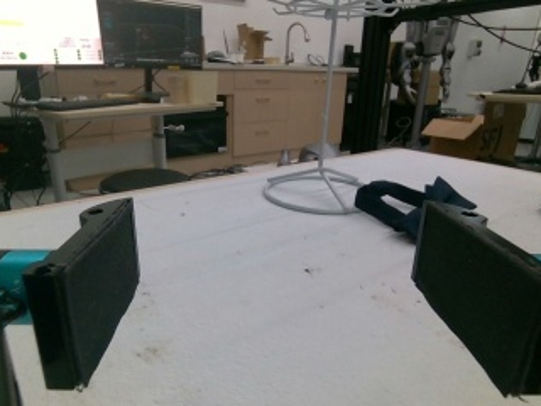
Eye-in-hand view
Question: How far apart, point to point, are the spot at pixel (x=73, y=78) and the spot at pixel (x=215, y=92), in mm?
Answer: Roughly 1108 millimetres.

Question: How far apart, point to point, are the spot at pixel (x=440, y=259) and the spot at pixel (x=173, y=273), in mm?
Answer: Roughly 212 millimetres.

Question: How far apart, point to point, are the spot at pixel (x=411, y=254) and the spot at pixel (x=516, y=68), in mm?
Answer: Roughly 4109 millimetres.

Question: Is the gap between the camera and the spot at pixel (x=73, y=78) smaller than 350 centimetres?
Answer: Yes.

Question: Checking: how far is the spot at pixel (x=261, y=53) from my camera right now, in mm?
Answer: Roughly 2881 millimetres.

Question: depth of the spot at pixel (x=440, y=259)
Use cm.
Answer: Roughly 8.5 centimetres.

